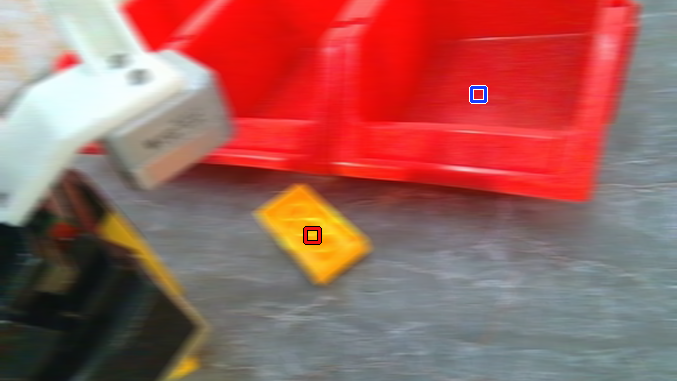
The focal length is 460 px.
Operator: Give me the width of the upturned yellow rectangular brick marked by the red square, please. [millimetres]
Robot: 33 mm.
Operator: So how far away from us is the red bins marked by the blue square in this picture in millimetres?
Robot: 289 mm.
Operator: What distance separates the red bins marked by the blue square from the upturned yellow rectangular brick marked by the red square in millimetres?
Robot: 148 mm.
